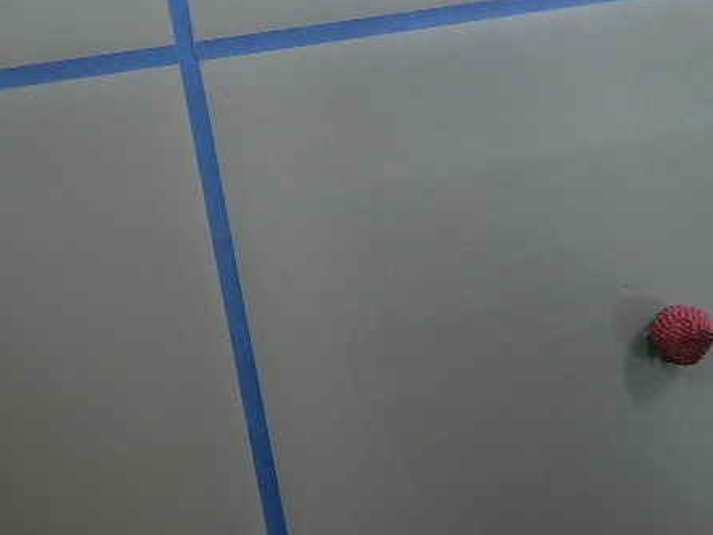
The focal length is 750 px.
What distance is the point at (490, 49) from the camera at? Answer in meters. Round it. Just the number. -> 0.40
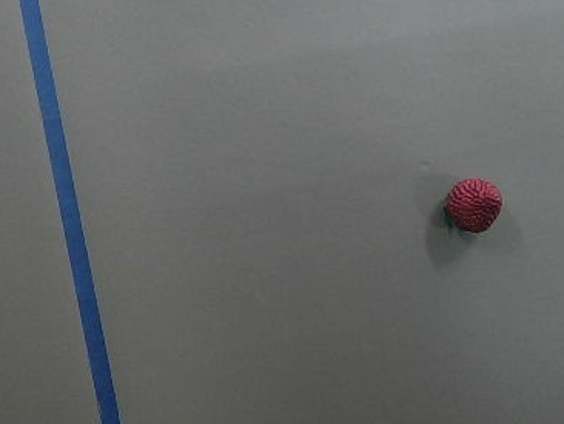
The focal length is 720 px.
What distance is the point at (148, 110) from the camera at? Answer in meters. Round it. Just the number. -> 0.39
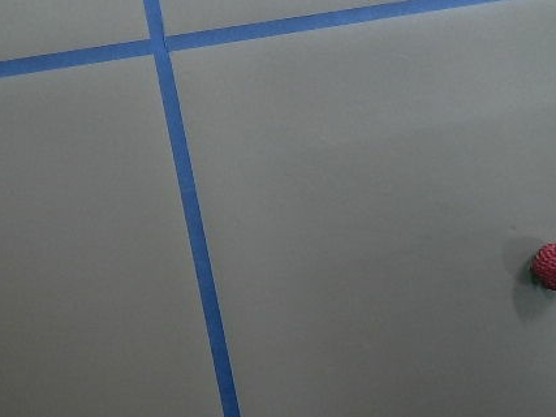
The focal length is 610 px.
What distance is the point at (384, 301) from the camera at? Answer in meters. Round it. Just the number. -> 0.39
